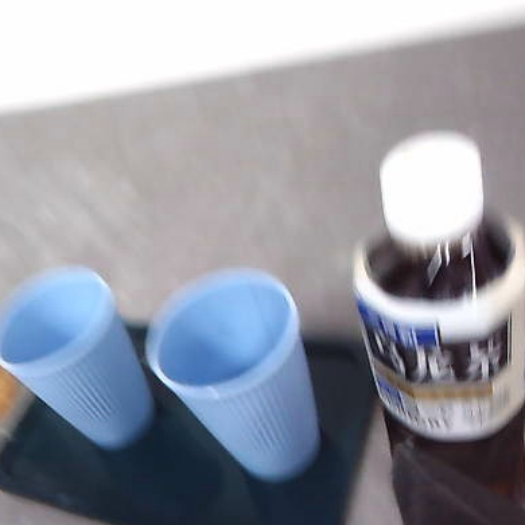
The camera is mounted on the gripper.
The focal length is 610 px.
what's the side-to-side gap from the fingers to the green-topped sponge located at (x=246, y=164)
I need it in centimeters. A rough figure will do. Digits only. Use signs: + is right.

No green-topped sponge in view

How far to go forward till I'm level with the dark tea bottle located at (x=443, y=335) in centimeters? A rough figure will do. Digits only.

9

